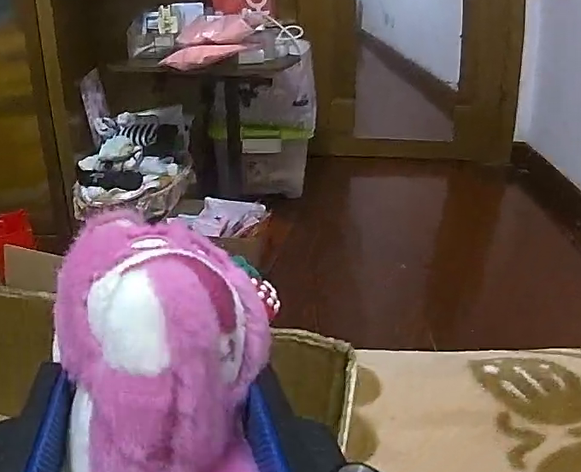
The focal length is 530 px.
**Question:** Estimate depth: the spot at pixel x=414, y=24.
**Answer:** 69.2 inches.

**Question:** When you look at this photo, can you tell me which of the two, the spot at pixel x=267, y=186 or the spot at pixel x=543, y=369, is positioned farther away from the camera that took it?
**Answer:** The spot at pixel x=267, y=186.

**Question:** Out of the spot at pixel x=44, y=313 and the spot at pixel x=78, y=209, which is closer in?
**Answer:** The spot at pixel x=44, y=313.

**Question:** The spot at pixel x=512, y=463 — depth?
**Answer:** 11.0 inches.

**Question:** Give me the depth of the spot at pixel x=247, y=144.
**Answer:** 56.6 inches.

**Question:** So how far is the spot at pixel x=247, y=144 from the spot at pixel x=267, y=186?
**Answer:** 5.9 inches.

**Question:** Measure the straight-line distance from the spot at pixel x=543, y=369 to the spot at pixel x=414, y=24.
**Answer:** 65.2 inches.

